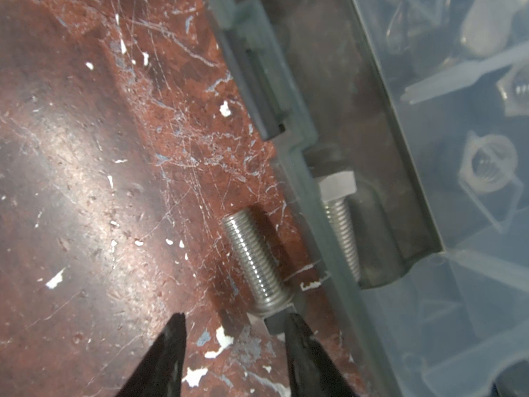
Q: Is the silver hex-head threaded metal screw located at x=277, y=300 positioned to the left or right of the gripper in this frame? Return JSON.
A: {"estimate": "right"}
